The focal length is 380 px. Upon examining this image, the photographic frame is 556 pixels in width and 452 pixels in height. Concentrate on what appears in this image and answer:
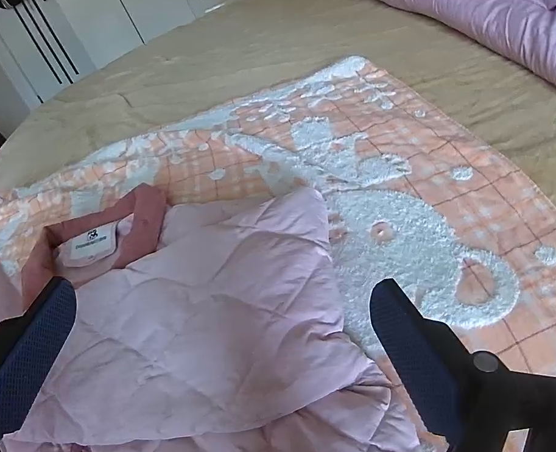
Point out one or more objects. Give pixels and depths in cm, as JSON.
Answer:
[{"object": "pale pink quilted jacket", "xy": [202, 365], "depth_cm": 25.6}]

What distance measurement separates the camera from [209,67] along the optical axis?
0.857 m

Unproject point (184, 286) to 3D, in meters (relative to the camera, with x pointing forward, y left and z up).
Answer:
(0.304, 0.077, -0.052)

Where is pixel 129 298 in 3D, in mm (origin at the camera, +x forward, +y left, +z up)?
(313, 130, -68)

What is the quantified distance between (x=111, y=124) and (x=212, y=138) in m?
0.410

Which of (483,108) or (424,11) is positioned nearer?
(483,108)

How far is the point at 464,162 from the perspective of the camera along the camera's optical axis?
0.364 m

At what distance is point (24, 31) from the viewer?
2.272 meters

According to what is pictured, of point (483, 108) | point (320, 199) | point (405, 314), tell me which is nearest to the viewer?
point (405, 314)

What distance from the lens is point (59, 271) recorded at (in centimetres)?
42.6

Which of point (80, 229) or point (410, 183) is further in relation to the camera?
point (80, 229)

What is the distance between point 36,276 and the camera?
0.407 m

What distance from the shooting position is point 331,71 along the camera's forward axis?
598 mm

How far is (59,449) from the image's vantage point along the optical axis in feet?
0.812

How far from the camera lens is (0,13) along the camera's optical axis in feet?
6.864

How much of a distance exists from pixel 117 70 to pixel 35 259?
106.7 centimetres

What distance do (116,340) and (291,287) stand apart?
151 mm

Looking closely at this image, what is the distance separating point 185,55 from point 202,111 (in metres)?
0.471
